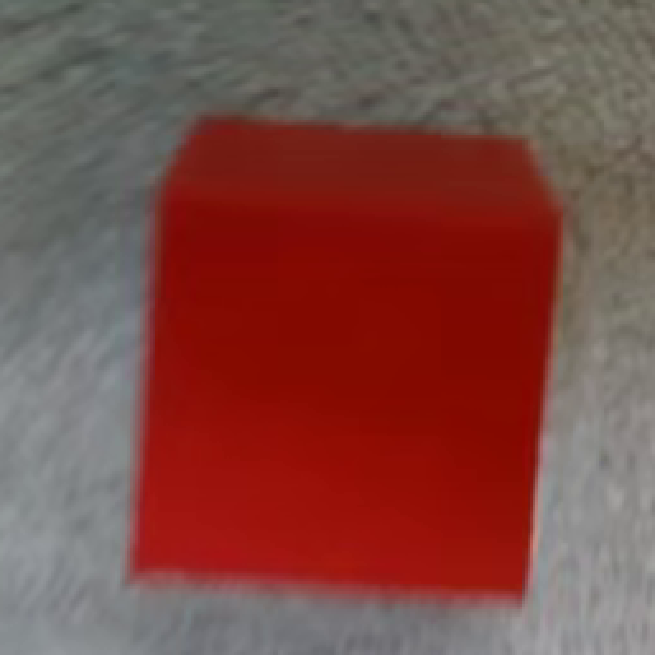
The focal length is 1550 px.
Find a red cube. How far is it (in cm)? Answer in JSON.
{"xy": [345, 358], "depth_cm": 15.3}
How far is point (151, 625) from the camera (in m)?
0.20
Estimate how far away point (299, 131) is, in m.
0.18
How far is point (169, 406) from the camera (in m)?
0.15
